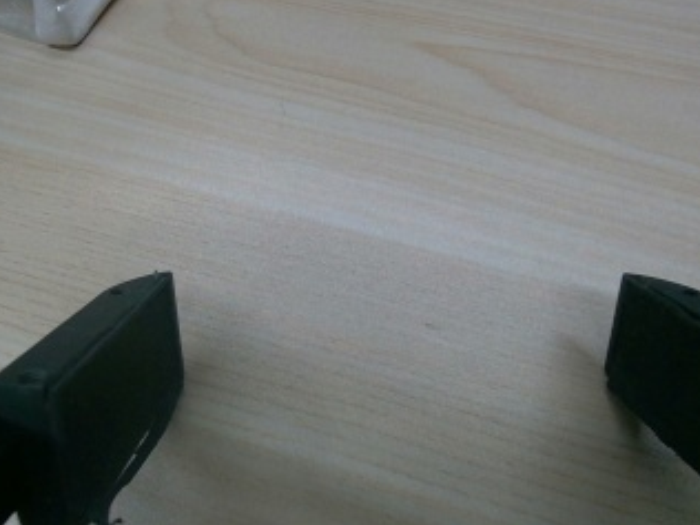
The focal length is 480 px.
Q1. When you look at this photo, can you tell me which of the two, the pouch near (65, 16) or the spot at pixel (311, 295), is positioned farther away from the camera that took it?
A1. The pouch near (65, 16)

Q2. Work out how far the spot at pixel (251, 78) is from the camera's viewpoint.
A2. 14.1 centimetres

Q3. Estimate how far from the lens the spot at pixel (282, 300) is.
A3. 10.8 centimetres

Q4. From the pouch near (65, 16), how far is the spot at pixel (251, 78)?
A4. 6.1 centimetres

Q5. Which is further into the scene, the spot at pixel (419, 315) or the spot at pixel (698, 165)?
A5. The spot at pixel (698, 165)

